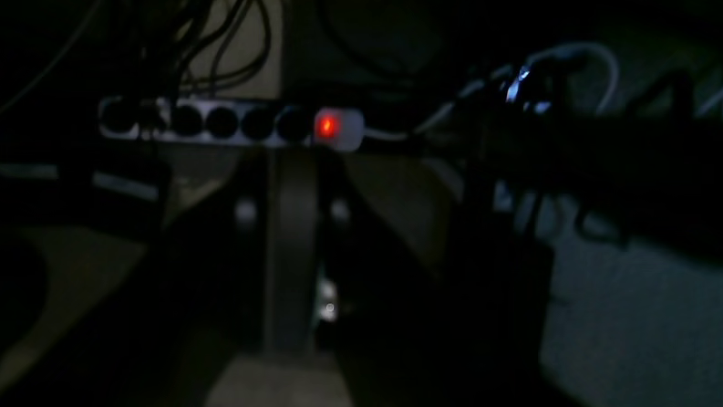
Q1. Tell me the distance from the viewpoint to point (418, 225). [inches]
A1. 27.1 inches.

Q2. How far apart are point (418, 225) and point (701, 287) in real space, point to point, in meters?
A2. 0.377 meters.

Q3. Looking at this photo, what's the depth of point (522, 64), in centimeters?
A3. 58.1 centimeters.

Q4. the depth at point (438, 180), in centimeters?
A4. 67.5 centimeters.

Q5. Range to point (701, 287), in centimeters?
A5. 72.2 centimeters.

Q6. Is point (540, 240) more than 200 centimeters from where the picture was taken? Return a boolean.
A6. False

